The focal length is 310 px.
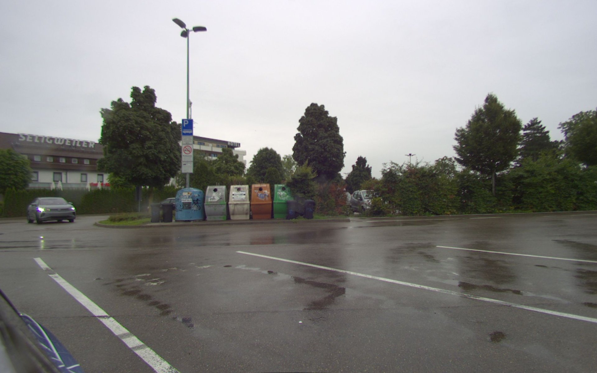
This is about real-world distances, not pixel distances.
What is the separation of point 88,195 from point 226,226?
30077 millimetres

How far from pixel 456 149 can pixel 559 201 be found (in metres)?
5.87

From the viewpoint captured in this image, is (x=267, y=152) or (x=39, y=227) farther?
(x=267, y=152)

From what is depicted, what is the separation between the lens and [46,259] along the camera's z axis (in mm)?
7354

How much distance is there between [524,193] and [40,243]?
22.8 m

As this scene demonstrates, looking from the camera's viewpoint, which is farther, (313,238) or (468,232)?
(468,232)

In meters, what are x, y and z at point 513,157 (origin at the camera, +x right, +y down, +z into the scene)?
(11.92, -1.48, 16.80)

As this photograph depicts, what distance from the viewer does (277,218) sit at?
15.3 metres

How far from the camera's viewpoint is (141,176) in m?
17.2

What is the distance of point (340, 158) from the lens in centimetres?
1882

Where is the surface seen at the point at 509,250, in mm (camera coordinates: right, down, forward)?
(11718, 3433, 16883)

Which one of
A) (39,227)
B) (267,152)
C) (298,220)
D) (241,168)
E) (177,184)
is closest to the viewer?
(298,220)

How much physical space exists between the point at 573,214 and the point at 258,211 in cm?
1703

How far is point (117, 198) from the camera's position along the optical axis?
37066mm

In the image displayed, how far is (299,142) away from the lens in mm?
19871

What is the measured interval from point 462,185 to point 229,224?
501 inches

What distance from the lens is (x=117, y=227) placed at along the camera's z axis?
14.3m

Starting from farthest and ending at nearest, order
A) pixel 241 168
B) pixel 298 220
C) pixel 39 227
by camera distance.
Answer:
pixel 241 168 > pixel 39 227 > pixel 298 220

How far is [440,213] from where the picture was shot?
16.5 m

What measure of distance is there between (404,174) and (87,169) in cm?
5742

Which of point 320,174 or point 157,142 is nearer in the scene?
point 157,142

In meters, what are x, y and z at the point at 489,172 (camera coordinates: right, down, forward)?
(11.01, -0.72, 17.48)

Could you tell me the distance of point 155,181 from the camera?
58.9 feet
